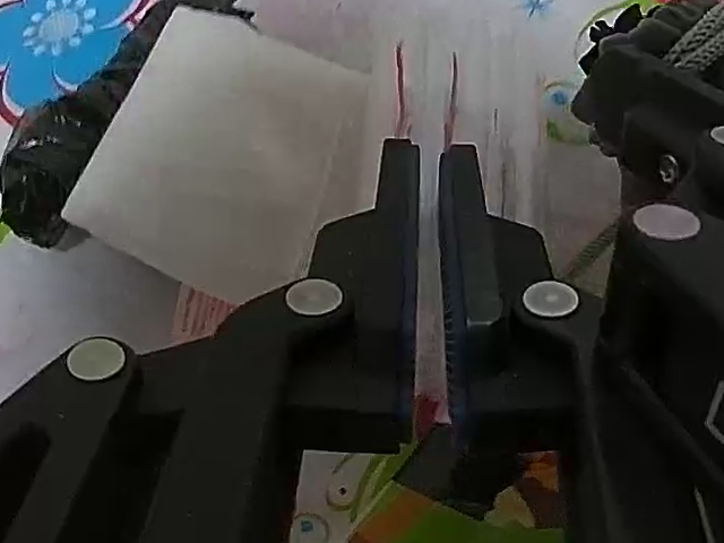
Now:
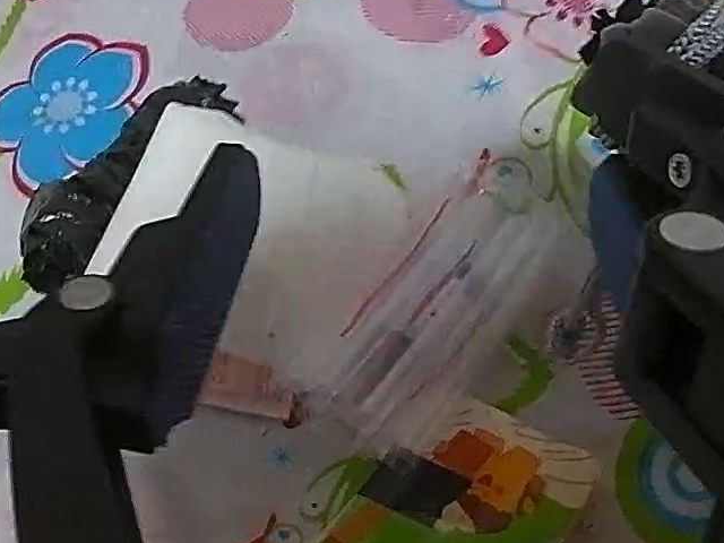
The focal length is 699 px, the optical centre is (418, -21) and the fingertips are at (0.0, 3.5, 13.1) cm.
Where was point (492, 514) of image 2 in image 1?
[554, 501]
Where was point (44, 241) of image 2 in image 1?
[25, 173]
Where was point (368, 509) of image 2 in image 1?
[405, 499]
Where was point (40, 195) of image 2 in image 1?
[24, 120]
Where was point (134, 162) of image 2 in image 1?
[130, 79]
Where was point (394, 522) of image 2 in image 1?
[436, 514]
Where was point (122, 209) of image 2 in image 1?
[113, 130]
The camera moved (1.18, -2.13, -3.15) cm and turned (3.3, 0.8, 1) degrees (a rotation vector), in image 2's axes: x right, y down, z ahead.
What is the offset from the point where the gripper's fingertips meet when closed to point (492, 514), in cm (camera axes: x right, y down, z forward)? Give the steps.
Same point in image 1: (554, 501)
Lens distortion: too large to triangulate
Depth by eye ≈ 14.0 cm
Right of the camera ≈ 1.9 cm
Down from the camera ≈ 13.7 cm
Offset = (right, down, depth) - fingertips = (1.9, 13.7, 14.0) - (0.0, 3.5, 13.1) = (1.9, 10.2, 0.9) cm
Between the fingers? no
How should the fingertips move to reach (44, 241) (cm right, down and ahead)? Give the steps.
Same point in image 1: (25, 173)
Lens distortion: too large to triangulate
Depth by eye ≈ 18.2 cm
Right of the camera ≈ -11.5 cm
Down from the camera ≈ 8.1 cm
Offset = (right, down, depth) - fingertips = (-11.5, 8.1, 18.2) - (0.0, 3.5, 13.1) = (-11.5, 4.6, 5.1) cm
Between the fingers? no
